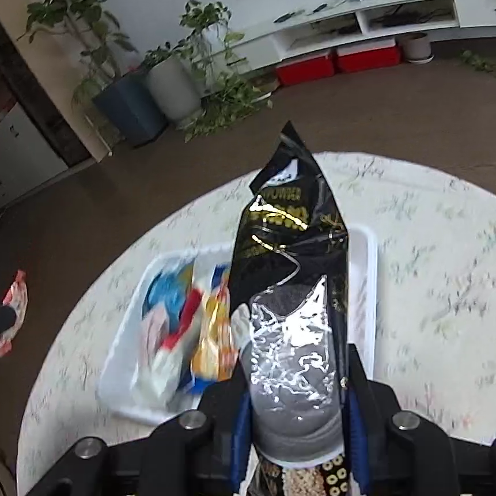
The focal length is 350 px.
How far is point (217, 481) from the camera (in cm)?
6.7
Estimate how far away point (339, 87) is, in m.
1.785
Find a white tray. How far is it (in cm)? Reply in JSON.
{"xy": [117, 378], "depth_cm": 30.9}
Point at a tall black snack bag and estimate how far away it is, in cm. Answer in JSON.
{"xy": [287, 277], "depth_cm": 11.7}
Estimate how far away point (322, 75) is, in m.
1.930
